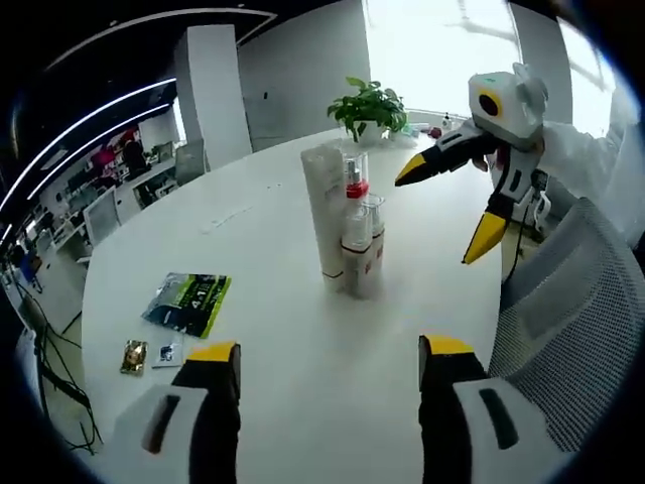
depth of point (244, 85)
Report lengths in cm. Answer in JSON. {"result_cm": 272.0}
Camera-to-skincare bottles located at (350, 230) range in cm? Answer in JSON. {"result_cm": 21.4}
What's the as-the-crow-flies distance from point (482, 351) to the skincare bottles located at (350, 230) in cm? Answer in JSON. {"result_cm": 21.4}
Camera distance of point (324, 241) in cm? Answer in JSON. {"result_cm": 22.9}
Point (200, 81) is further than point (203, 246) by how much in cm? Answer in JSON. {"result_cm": 128.2}
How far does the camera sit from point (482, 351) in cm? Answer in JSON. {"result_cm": 17.6}
